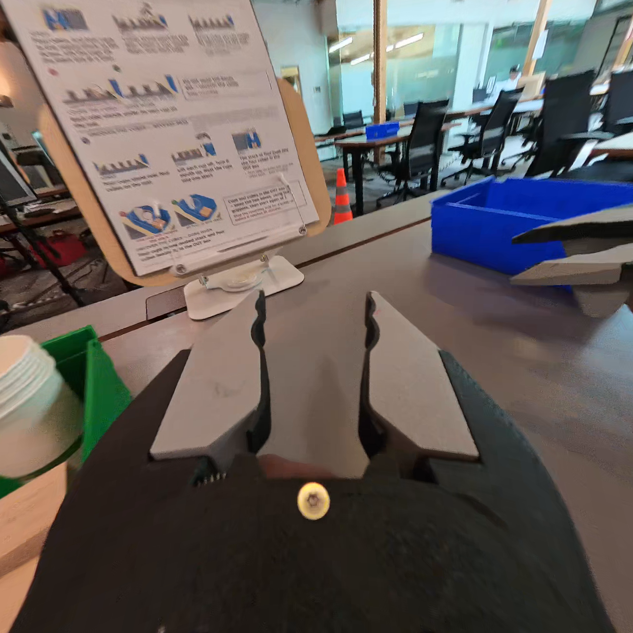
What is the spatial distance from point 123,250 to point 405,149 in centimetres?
322.4

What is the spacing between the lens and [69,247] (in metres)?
3.106

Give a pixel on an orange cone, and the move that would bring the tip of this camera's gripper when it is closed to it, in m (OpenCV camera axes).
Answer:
(342, 198), offset (0.194, -0.855, 1.812)

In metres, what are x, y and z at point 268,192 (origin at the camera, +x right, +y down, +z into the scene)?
(-0.074, -0.193, 0.414)

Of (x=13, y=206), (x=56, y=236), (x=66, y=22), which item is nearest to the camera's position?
(x=66, y=22)

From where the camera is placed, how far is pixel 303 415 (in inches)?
11.30

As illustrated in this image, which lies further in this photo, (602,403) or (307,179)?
(307,179)

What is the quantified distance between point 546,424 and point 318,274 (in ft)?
1.324

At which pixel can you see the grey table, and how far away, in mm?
(479, 342), 336 mm

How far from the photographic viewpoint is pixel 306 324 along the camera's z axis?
413 millimetres

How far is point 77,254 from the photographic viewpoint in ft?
10.491

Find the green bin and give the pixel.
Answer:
(103,387)

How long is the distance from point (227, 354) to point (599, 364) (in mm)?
393

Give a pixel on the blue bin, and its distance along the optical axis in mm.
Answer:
(507,222), 408 mm

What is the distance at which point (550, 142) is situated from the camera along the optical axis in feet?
5.561

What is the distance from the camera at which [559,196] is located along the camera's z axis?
49.9 centimetres

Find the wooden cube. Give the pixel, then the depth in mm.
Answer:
(24, 513), 191 mm

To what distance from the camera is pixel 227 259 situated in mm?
389

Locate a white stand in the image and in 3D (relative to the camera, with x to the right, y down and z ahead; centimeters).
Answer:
(239,284), at (-15.1, -6.3, 52.1)

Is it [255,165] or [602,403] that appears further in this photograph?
[255,165]

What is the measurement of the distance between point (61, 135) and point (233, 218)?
0.667ft

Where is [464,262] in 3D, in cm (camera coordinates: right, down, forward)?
(27.9, -10.1, 50.0)

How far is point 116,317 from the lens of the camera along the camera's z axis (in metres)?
0.507
